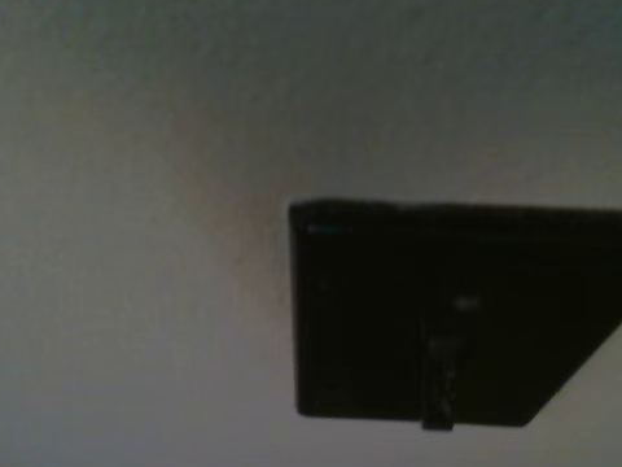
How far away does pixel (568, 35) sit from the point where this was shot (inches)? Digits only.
4.0
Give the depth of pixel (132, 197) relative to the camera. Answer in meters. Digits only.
0.137
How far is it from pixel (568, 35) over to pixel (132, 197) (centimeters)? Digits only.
7.6
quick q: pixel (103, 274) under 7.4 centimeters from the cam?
no
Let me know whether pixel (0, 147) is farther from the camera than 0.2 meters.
no
